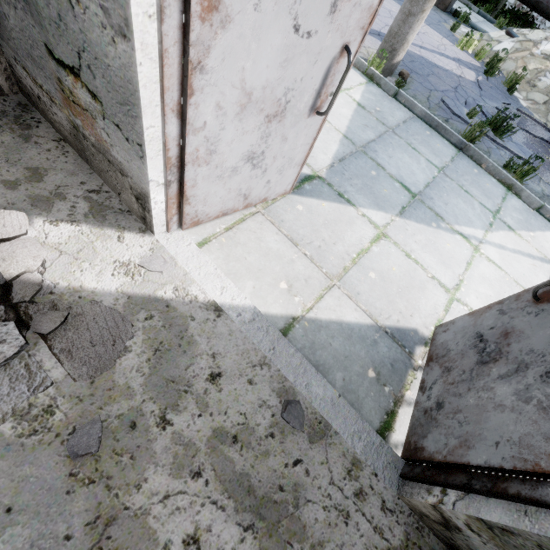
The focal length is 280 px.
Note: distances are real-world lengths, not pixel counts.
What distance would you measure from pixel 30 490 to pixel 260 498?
1108mm

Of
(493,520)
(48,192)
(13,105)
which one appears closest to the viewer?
(493,520)

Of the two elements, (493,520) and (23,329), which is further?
(23,329)

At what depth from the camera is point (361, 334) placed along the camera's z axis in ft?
7.78

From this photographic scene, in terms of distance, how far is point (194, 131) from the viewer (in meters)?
1.51

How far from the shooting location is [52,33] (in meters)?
1.44

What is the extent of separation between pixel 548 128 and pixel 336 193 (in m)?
7.00

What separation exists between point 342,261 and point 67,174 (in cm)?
242

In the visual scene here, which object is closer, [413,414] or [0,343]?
[0,343]

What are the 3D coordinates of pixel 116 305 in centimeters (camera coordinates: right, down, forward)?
(-102, 20, 180)

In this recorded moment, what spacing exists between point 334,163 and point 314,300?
1.94 m

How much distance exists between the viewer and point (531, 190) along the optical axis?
189 inches

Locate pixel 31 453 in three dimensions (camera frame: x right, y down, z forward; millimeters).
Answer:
(-1184, 871, 1360)

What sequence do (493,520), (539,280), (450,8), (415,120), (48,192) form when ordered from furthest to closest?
(450,8), (415,120), (539,280), (48,192), (493,520)

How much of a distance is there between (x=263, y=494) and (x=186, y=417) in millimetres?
606

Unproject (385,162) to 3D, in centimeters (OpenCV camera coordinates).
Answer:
(152, -155, 381)

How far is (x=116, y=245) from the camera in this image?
6.53 ft

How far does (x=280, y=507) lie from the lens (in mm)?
1553

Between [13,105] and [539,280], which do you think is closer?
[13,105]

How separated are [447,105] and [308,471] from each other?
6.48 meters

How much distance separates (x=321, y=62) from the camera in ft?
5.40

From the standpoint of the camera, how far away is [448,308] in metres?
2.84

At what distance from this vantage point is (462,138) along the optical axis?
4628 millimetres
